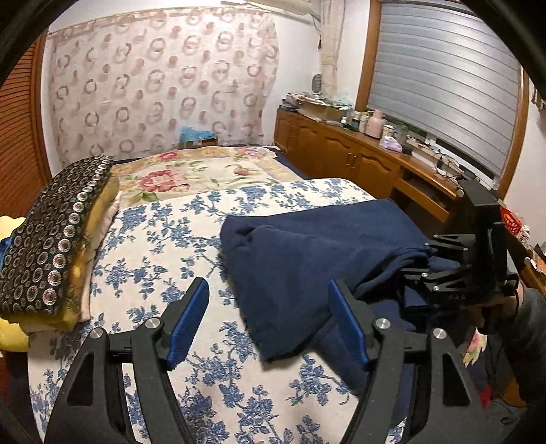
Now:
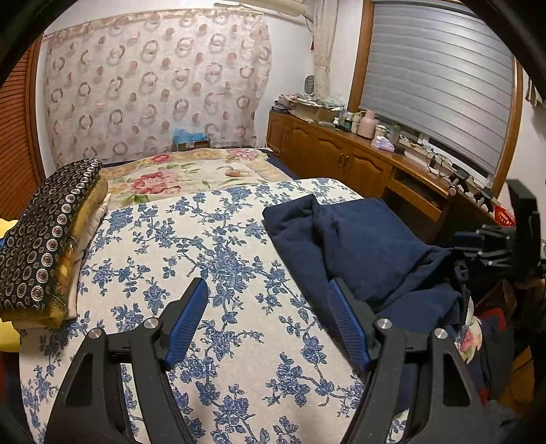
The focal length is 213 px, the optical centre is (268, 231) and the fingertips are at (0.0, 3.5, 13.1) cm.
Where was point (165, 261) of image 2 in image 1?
[183, 261]
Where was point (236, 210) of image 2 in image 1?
[252, 210]
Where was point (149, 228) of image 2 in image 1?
[164, 227]
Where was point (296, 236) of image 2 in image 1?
[313, 236]
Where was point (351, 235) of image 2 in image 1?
[365, 236]
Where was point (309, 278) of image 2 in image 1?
[322, 279]
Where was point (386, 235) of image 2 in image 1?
[397, 236]
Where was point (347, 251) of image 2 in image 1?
[361, 251]
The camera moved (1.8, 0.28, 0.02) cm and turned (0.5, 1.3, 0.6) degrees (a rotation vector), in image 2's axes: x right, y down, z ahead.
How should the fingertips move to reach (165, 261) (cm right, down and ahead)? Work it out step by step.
Same point in image 1: (183, 261)
Lens distortion: too large to triangulate
Estimated depth ≈ 24.0 cm
Right of the camera ≈ -12.7 cm
Down from the camera ≈ 3.7 cm
Offset = (right, down, depth) - fingertips = (-12.7, 3.7, 24.0) - (0.0, 3.5, 13.1) = (-12.7, 0.2, 10.9) cm
Between the fingers? no
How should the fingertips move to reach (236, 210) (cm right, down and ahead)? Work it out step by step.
Same point in image 1: (252, 210)
Lens distortion: small
With the camera's turn undone = (252, 210) rotated by (-0.5, -1.3, -0.6) degrees = (247, 212)
Shift in x = 247 - 236 = 11 px
Pixels from centre = 247 - 268 = -21 px
Depth = (focal length · move right - pixels from centre · move ahead) / shift = (213 · 1.8 - (-21) · 0.02) / 11 = (383.4 - (-0.42)) / 11 = 383.82 / 11 = 34.9 cm
Right of the camera = (x - centre x) · depth / focal length = (236 - 268) · 34.9 / 213 = -5.2 cm
Down from the camera = (y - centre y) · depth / focal length = (210 - 231) · 34.9 / 213 = -3.4 cm
Offset = (right, down, depth) - fingertips = (-5.2, -3.4, 34.9) - (0.0, 3.5, 13.1) = (-5.2, -6.9, 21.8) cm
Between the fingers? no
